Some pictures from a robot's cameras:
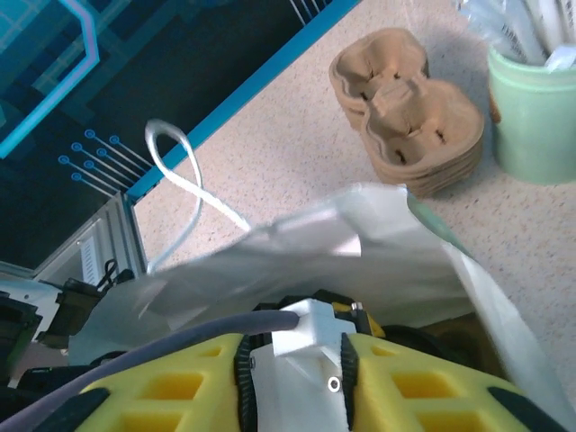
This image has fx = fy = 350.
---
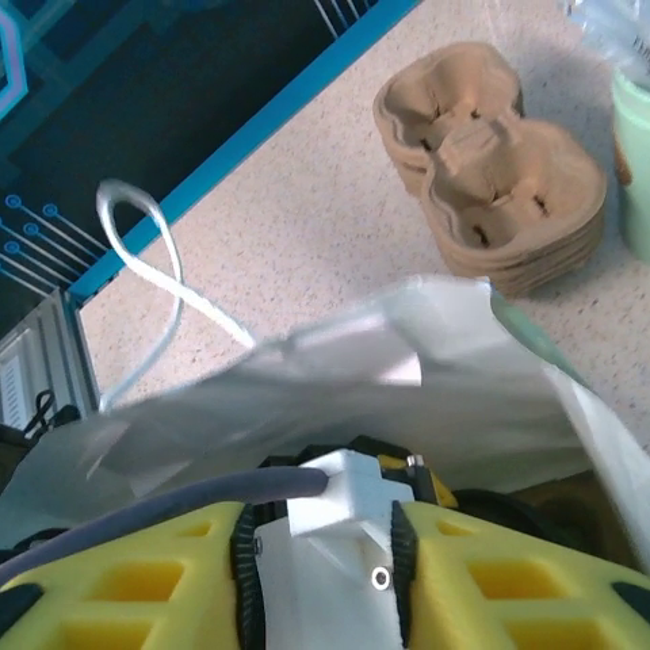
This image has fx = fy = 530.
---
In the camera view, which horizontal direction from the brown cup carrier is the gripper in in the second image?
Left.
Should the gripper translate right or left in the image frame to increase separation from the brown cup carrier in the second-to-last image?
Left.
